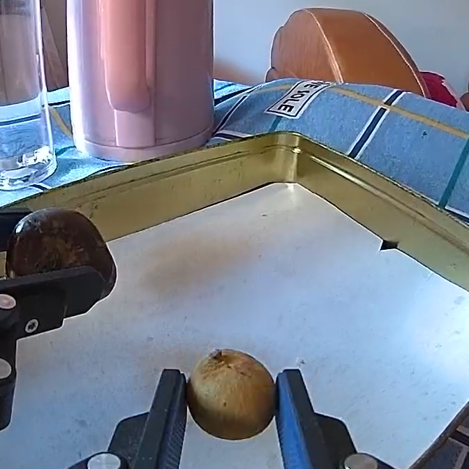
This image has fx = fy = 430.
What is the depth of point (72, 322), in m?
0.20
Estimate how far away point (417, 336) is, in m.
0.19
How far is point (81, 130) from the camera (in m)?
0.35
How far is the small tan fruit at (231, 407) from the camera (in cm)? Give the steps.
True size ≈ 2.5 cm
Edge pixels: (231, 349), (231, 440)
Size in the image = 440 − 349 = 91 px
Depth = focal length × true size ÷ size in the image = 430 × 2.5 ÷ 91 = 11.8 cm
